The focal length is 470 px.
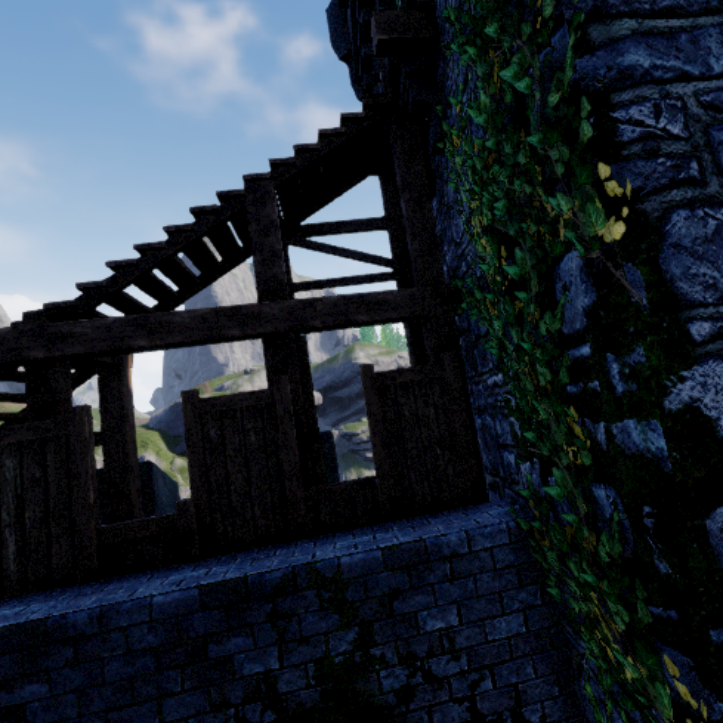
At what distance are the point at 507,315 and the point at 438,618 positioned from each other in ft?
8.68

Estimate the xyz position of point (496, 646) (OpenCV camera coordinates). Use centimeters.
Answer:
(117, 245, 408)

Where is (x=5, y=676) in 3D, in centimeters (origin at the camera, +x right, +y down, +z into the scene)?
(-266, 236, 390)

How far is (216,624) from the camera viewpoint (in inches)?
158

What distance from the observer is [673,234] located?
7.71ft

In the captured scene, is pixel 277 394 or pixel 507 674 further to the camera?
pixel 277 394

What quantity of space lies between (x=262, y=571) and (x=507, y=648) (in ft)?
7.25

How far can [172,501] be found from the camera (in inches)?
352

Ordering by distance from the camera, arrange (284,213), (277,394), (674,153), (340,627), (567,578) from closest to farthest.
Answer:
1. (674,153)
2. (567,578)
3. (340,627)
4. (277,394)
5. (284,213)

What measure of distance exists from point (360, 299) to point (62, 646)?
166 inches

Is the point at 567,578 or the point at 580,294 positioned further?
the point at 567,578

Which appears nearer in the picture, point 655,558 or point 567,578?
point 655,558

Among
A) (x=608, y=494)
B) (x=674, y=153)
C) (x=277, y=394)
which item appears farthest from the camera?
(x=277, y=394)

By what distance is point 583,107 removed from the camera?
2.42 metres

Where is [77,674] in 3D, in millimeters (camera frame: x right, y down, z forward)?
(-2154, 2395, 3919)

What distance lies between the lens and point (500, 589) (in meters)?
4.14

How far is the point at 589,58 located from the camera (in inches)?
101

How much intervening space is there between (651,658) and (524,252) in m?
2.60

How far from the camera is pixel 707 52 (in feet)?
8.03

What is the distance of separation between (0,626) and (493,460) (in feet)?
15.8

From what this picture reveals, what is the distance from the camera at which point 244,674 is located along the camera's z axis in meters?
3.97

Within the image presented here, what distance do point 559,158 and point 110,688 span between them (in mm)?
4977

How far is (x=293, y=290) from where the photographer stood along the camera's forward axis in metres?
7.28
